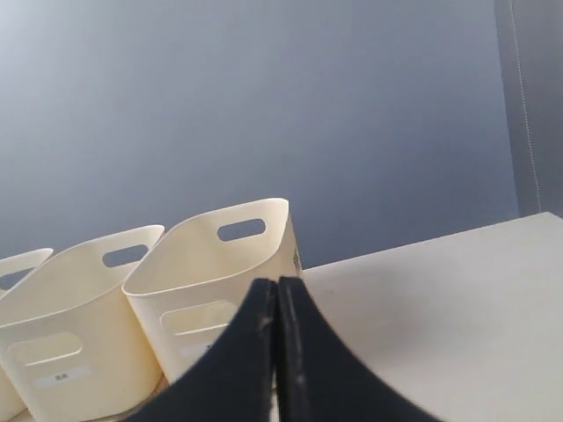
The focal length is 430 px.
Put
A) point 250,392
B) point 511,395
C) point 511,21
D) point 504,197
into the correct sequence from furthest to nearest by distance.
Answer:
1. point 504,197
2. point 511,21
3. point 511,395
4. point 250,392

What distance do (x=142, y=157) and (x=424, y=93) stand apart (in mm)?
627

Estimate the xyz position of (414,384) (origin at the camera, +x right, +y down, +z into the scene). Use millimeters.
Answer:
(129, 183, 418)

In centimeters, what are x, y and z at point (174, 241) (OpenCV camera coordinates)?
(-14.8, 6.8, 60.9)

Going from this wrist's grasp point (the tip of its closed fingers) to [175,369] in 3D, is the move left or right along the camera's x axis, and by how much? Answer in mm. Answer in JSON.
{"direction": "left", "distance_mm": 110}

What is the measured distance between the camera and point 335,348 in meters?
0.082

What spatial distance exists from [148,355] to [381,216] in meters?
0.645

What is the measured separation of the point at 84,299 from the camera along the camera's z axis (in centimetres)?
65.9

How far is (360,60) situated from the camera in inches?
35.97

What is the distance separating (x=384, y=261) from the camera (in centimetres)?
66.8

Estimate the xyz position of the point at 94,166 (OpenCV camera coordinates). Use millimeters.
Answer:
(-409, -58, 961)

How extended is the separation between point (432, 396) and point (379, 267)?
26.7 centimetres

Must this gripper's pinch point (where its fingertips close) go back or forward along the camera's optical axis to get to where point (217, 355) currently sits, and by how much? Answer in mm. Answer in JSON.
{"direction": "back", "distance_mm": 42}

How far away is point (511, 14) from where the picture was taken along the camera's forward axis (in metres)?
0.846

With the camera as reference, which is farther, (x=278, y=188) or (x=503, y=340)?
(x=278, y=188)

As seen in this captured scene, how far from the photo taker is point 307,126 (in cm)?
94.5

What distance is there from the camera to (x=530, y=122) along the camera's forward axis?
0.891 metres

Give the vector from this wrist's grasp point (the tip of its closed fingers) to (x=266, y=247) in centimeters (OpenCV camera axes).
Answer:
(-2.1, 5.0, 53.1)

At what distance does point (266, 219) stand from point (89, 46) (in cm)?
56.1

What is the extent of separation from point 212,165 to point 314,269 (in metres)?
0.379

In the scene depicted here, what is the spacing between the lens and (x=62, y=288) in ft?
2.073

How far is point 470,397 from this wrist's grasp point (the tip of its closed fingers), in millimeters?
347

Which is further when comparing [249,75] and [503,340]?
[249,75]

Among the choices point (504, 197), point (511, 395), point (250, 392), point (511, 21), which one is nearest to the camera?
point (250, 392)

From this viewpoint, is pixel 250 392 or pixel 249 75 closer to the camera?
pixel 250 392

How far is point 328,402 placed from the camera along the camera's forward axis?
0.209ft

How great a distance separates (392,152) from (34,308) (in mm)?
733
